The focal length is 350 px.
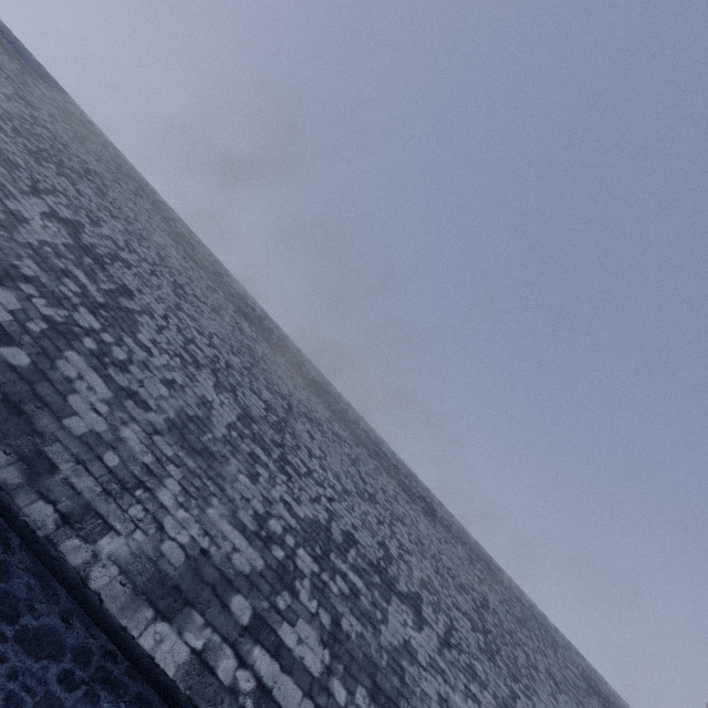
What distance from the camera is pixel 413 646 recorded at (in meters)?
6.47

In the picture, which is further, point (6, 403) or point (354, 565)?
point (354, 565)

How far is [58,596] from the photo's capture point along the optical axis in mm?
3650

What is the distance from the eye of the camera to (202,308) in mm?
9688

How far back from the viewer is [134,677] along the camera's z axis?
3.65 metres

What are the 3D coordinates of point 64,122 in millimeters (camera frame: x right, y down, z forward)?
(-9091, -7283, 11125)

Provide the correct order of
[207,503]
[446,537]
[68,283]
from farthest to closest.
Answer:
[446,537]
[68,283]
[207,503]

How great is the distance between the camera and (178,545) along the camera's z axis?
4574mm

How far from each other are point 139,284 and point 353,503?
7.11 meters

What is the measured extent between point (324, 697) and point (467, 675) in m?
4.05

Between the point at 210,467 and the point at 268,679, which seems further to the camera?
the point at 210,467

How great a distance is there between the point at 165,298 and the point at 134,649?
700cm

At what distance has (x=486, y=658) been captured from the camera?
26.1 feet

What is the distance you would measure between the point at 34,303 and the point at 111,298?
1.54 m

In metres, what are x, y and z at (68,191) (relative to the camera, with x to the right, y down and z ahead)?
(-6.83, -3.87, 8.46)

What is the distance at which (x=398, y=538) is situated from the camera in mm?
8883

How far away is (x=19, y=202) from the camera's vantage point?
6.84 metres

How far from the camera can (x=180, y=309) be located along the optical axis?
344 inches

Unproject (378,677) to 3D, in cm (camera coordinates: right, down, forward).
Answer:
(38, 498, 545)

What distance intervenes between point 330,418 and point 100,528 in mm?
7282

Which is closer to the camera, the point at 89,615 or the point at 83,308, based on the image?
the point at 89,615

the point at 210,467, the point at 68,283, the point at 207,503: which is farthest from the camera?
the point at 68,283

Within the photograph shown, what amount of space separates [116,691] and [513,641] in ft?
32.6
